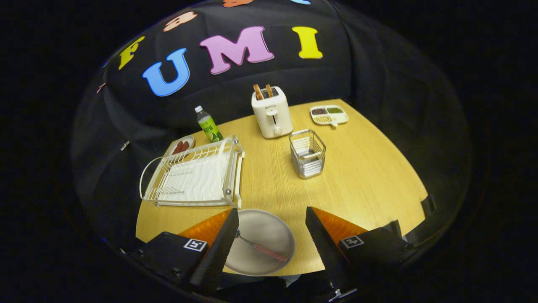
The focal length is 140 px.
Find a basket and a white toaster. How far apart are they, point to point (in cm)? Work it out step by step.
Basket: at (307, 146), depth ~ 39.0 cm
White toaster: at (270, 107), depth ~ 41.6 cm
Offset across the image ~ 18.2 cm
Depth offset = 41.6 - 39.0 = 2.6 cm
Total distance = sqrt(offset across the image**2 + depth offset**2) = sqrt(18.2**2 + 2.6**2) = 18.4 cm
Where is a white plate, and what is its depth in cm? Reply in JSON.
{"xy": [264, 228], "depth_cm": 26.8}
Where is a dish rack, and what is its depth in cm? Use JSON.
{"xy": [196, 174], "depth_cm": 45.8}
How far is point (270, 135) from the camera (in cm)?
49.6
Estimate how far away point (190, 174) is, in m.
0.464
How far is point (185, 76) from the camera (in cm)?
50.4
